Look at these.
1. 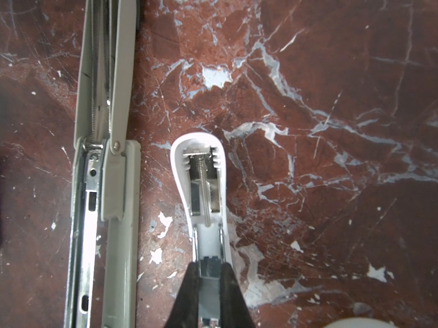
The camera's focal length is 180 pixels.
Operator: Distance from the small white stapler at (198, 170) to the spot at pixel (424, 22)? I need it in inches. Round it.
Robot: 6
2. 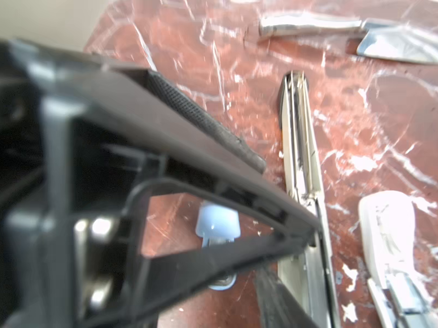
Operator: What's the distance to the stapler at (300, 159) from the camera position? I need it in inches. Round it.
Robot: 7
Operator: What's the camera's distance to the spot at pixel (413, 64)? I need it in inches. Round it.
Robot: 10
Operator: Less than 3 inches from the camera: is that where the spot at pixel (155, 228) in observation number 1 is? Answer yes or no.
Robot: No.
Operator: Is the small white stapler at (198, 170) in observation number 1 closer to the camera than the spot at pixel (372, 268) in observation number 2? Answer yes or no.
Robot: Yes.
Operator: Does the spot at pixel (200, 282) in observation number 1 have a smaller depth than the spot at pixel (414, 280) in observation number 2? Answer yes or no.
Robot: Yes.
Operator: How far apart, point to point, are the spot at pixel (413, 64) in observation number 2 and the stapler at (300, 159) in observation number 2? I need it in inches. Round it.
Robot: 9
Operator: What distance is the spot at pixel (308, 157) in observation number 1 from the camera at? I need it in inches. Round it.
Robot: 5
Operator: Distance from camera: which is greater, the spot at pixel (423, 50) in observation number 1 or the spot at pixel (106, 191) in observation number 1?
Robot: spot at pixel (423, 50) in observation number 1
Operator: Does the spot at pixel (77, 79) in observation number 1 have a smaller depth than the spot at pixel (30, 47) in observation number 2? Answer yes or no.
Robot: No.
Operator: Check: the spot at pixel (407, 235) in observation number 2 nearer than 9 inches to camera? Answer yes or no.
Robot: Yes.
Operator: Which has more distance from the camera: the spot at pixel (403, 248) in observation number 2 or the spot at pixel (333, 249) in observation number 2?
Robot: spot at pixel (333, 249) in observation number 2
